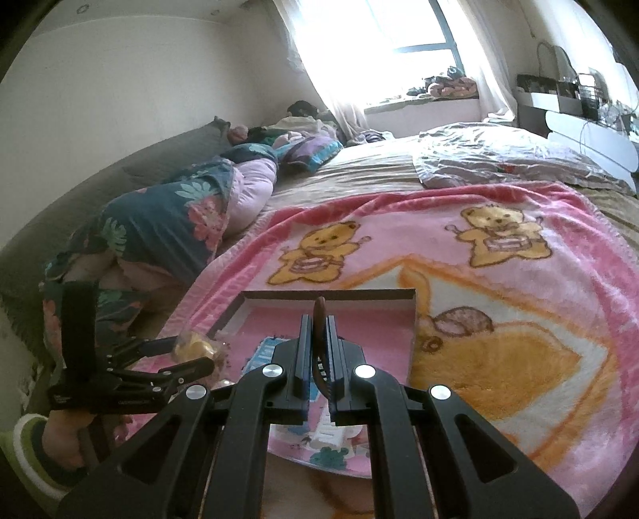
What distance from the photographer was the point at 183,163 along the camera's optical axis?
1431 mm

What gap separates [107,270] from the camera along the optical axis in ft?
1.76

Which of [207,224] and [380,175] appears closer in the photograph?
[207,224]

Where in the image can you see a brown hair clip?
[319, 319]

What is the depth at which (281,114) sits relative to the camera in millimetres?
2425

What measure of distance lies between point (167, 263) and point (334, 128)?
2.21 meters

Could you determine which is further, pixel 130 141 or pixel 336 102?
pixel 336 102

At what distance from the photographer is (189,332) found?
0.23m

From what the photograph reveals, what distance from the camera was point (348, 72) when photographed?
2.07 metres

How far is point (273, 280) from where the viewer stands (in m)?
0.49

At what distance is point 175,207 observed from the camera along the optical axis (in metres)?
0.52

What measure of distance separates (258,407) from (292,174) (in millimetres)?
1266

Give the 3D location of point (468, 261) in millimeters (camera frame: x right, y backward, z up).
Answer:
(240, -336, 1)

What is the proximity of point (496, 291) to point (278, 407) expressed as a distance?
33.0 centimetres

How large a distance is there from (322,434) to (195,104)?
7.991ft

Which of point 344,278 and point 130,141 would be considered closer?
point 344,278

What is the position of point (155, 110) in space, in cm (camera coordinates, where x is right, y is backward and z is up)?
(-127.0, -132.6, 118.8)

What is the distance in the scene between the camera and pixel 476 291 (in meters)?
0.29
